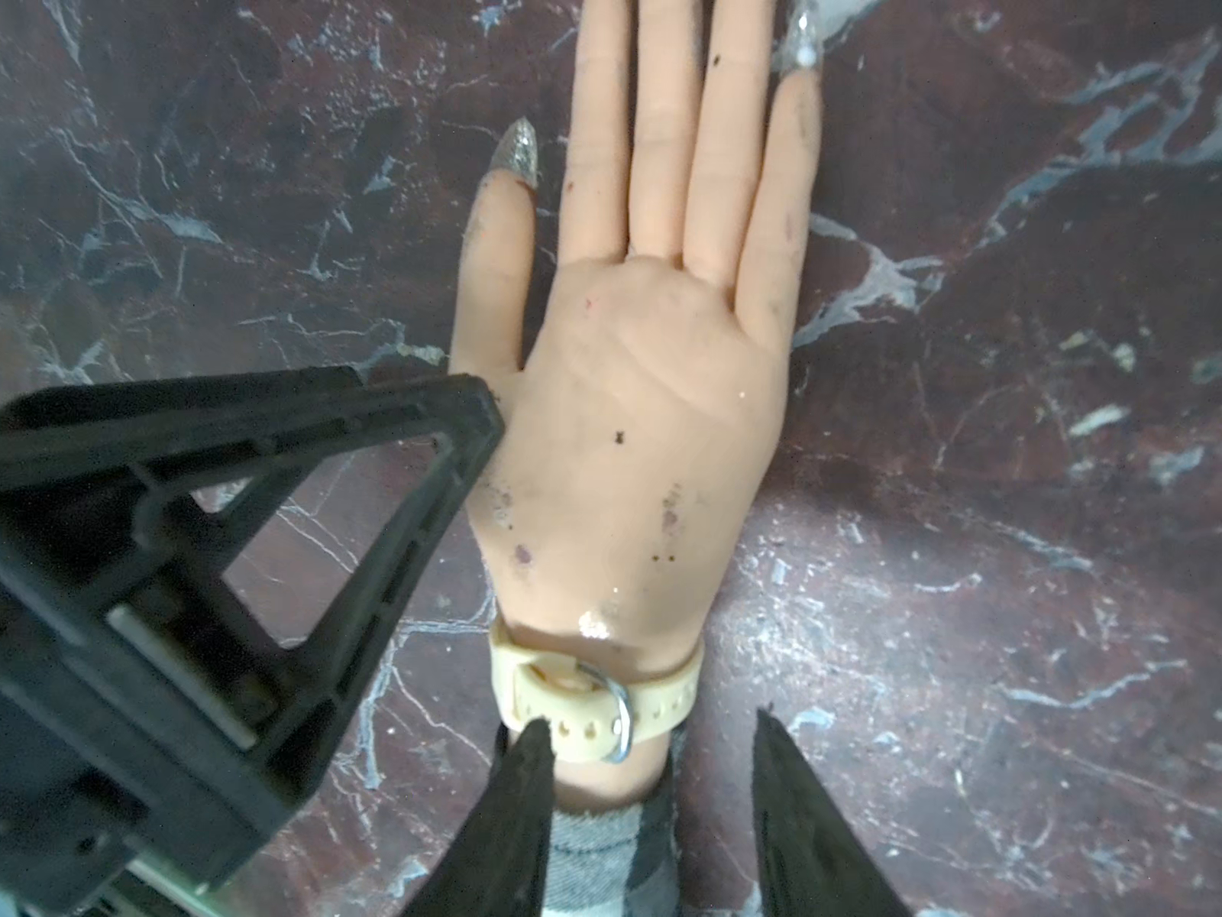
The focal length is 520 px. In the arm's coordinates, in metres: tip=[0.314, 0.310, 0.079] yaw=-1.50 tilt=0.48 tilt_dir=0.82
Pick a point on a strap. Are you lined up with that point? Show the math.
Strap: at (602, 714)
Going straight down, the gripper lands at: (704, 644)
Error right in the picture ≈ -0.019 m
Error up in the picture ≈ -0.011 m
Picture right, in the arm's axes = (cos(yaw), sin(yaw)) = (cos(-1.50), sin(-1.50)) = (0.071, -0.997)
Picture up, in the arm's axes = (-sin(yaw), cos(yaw)) = (0.997, 0.071)
Move = error right × picture right + error up × picture up = -0.019 × (0.071, -0.997) + (-0.011) × (0.997, 0.071) = (-0.012, 0.018) m
Goal = tip + move = (0.314, 0.310) + (-0.012, 0.018) = (0.302, 0.328) m
Distance to move = √((-0.012)² + 0.018²) = 0.022 m
Lined up (within 0.02 m)? 0.022 ≥ 0.02, so no
